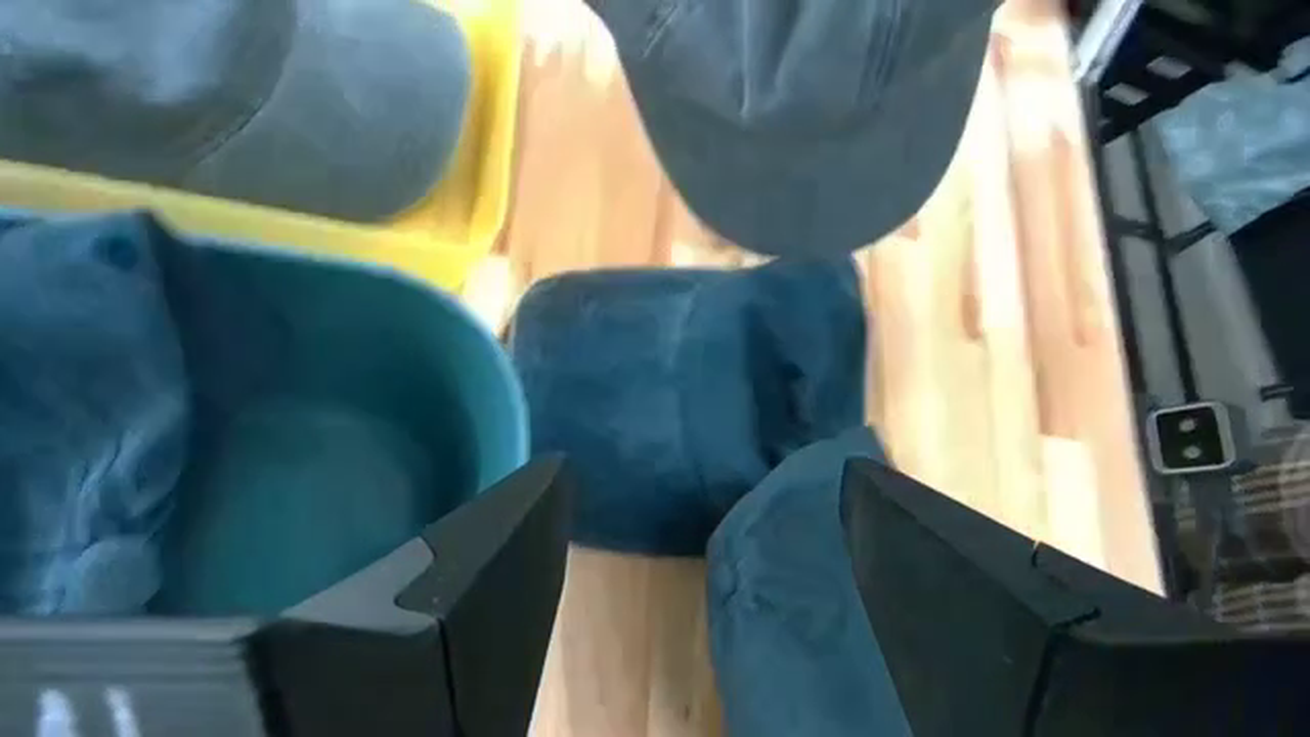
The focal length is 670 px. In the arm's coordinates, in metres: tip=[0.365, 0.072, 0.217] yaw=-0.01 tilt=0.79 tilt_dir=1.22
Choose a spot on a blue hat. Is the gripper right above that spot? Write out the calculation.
Blue hat: at (82, 412)
Where the gripper would land: (535, 587)
Gap right in the image ≈ -0.124 m
Gap up in the image ≈ 0.025 m
Image right, in the arm's axes = (cos(yaw), sin(yaw)) = (cos(-0.01), sin(-0.01)) = (1.000, -0.010)
Image up, in the arm's axes = (-sin(yaw), cos(yaw)) = (0.010, 1.000)
Move = gap right * image right + gap up * image up = -0.124 * (1.000, -0.010) + 0.025 * (0.010, 1.000) = (-0.124, 0.026) m
Target = tip + move = (0.365, 0.072) + (-0.124, 0.026) = (0.241, 0.098) m
Length of the move = sqrt((-0.124)^2 + 0.026^2) = 0.127 m
Lined up (within 0.02 m)? 0.127 >= 0.02, so no
